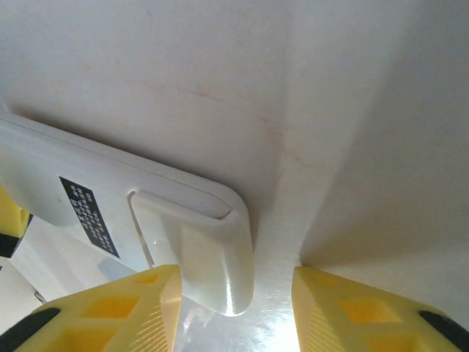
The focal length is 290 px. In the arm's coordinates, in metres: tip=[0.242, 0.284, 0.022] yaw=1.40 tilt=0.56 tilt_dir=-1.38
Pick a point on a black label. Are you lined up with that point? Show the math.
Black label: at (83, 203)
Spot straight below the gripper: (237, 279)
Gap right in the picture: about -0.062 m
Gap up in the picture: about 0.010 m
Picture right, in the arm's axes = (cos(yaw), sin(yaw)) = (cos(1.40), sin(1.40)) = (0.170, 0.985)
Picture up, in the arm's axes = (-sin(yaw), cos(yaw)) = (-0.985, 0.170)
Move = gap right * picture right + gap up * picture up = -0.062 * (0.170, 0.985) + 0.010 * (-0.985, 0.170) = (-0.020, -0.059) m
Target = tip + move = (0.242, 0.284) + (-0.020, -0.059) = (0.222, 0.225) m
Length of the move = sqrt((-0.020)^2 + (-0.059)^2) = 0.062 m
Lined up (within 0.02 m)? 0.062 >= 0.02, so no
